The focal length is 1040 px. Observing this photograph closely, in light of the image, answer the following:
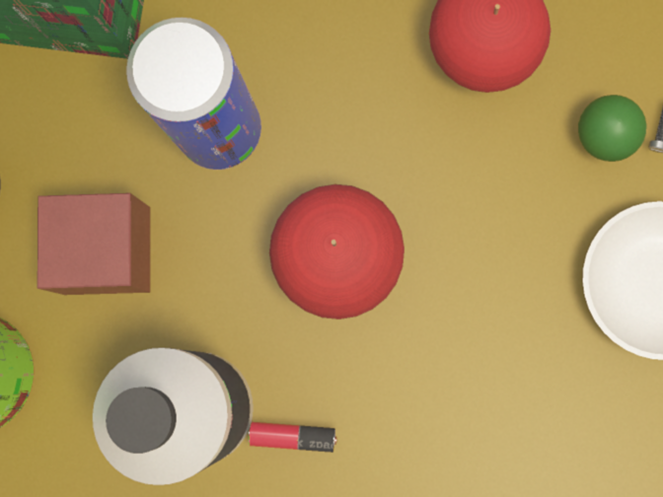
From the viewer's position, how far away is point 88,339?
638 millimetres

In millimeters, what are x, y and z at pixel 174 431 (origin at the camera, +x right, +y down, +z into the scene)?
(-74, 86, 494)

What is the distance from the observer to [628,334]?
0.613m

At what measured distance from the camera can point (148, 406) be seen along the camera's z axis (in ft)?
1.568

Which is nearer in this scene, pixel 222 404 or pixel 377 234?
pixel 222 404

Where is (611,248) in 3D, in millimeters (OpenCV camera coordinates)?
(168, 0, 622)

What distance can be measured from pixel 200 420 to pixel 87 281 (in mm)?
127

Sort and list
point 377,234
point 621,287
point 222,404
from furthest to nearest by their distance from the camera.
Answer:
point 621,287
point 377,234
point 222,404

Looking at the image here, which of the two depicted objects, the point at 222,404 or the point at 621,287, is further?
the point at 621,287

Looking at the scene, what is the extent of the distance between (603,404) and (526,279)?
87 millimetres

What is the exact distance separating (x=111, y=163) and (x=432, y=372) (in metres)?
0.236

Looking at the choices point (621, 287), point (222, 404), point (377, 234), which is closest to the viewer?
point (222, 404)

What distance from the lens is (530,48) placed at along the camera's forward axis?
1.936 feet

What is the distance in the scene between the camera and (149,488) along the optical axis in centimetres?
62.6

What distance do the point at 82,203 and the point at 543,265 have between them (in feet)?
0.900

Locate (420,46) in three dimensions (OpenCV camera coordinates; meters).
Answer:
(0.056, -0.126, 0.650)

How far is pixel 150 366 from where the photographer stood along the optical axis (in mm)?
514

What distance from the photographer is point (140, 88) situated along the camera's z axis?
51.6 cm

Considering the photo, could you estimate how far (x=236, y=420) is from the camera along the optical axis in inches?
21.91

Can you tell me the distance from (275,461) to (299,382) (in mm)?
49

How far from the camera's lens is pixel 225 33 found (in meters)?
0.657
